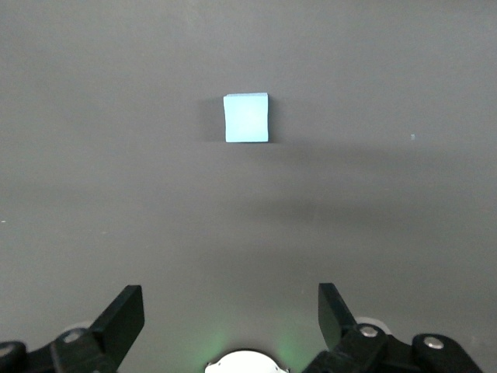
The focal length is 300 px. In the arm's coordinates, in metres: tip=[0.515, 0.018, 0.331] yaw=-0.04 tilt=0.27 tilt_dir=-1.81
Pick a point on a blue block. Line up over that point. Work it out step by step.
Blue block: at (245, 109)
Spot straight below the gripper: (255, 155)
Error right in the image ~ -0.012 m
Error up in the image ~ 0.075 m
Image right, in the arm's axes = (cos(yaw), sin(yaw)) = (cos(-0.04), sin(-0.04)) = (0.999, -0.040)
Image up, in the arm's axes = (-sin(yaw), cos(yaw)) = (0.040, 0.999)
Move = error right * image right + error up * image up = -0.012 * (0.999, -0.040) + 0.075 * (0.040, 0.999) = (-0.009, 0.075) m
New position = tip + move = (0.515, 0.018) + (-0.009, 0.075) = (0.506, 0.093) m
Distance to move = sqrt((-0.009)**2 + 0.075**2) = 0.076 m
Lined up before the move (within 0.02 m)? 0.076 >= 0.02, so no
